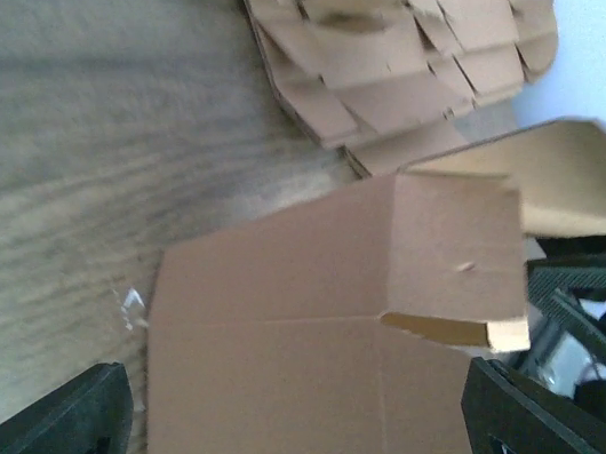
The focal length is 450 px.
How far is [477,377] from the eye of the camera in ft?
0.29

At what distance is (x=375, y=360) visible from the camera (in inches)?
5.34

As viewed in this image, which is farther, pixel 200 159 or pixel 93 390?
pixel 200 159

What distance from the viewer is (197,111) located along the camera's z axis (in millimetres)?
308

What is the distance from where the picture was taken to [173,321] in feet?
0.80

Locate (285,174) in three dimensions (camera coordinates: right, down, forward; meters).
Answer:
(-0.014, -0.042, 0.354)

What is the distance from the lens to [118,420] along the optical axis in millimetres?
89

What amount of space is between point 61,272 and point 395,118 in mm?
288

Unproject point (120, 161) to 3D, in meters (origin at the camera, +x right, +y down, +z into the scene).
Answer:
(-0.111, -0.040, 0.268)

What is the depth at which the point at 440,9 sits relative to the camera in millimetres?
489

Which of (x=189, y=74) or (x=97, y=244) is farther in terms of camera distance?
(x=189, y=74)

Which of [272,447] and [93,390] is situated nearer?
[93,390]

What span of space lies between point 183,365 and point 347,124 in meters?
0.23

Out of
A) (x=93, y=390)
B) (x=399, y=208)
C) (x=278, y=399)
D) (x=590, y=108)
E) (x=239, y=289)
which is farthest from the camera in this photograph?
(x=590, y=108)

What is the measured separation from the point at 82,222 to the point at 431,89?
371 mm

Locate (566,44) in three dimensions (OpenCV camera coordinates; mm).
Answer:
(381, -265, 647)

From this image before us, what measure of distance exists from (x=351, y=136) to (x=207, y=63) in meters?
0.13

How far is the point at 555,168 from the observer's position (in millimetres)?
131

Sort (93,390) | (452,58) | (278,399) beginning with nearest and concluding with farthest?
(93,390) → (278,399) → (452,58)

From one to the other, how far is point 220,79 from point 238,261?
0.571 feet

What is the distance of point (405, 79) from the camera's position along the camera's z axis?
1.518 ft

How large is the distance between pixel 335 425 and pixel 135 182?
0.636 ft

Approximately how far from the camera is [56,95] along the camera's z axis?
0.815 ft
